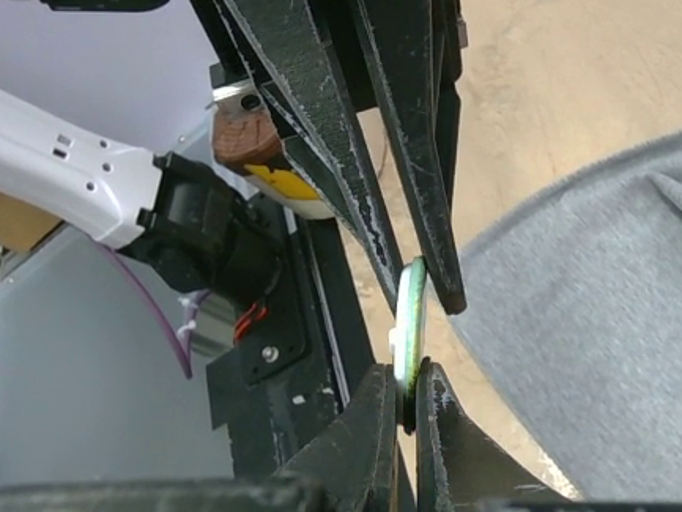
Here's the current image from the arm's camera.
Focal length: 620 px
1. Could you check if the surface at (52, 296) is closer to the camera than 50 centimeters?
No.
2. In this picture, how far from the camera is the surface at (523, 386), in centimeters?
Roughly 38.8 centimeters.
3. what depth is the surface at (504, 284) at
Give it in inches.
The camera is 16.9 inches from the surface at (504, 284).
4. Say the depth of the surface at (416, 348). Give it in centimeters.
The depth is 13.0 centimeters.
